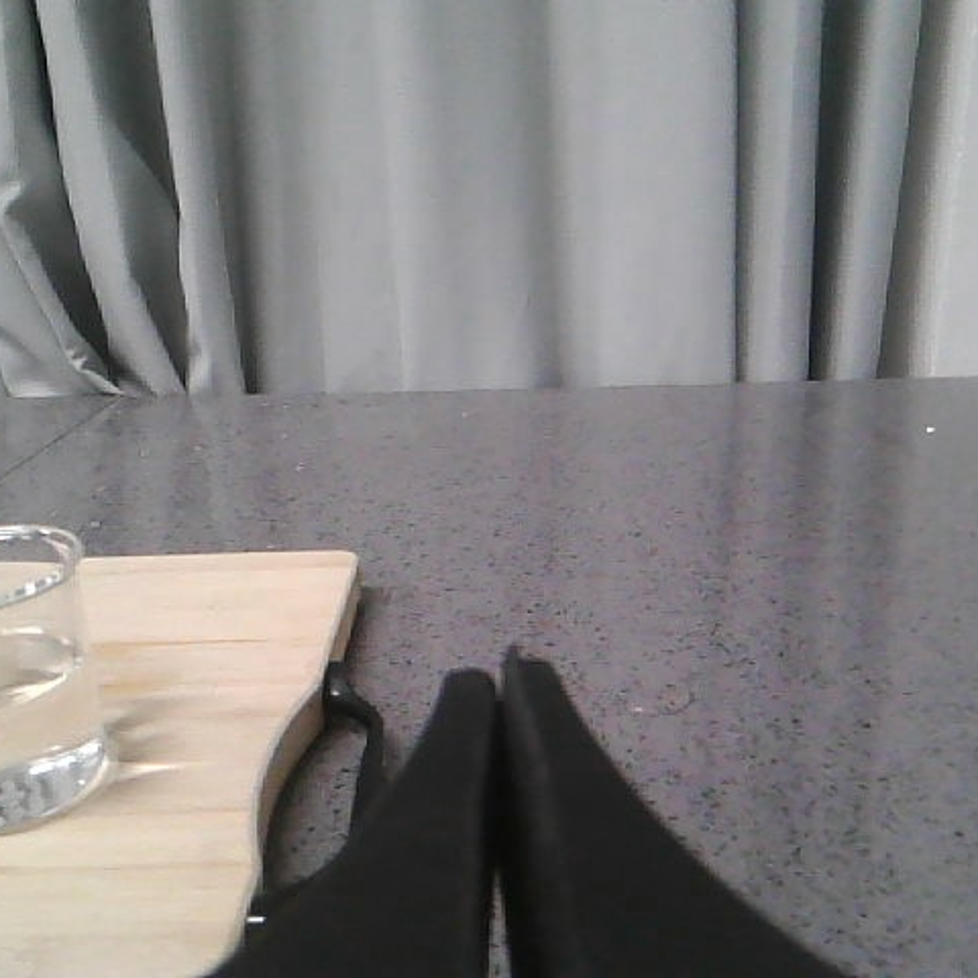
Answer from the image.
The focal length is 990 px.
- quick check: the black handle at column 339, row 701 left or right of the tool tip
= left
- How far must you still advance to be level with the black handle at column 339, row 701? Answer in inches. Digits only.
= 6.3
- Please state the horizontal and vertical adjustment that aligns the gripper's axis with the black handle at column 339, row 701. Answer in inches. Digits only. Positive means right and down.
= -1.9, 4.0
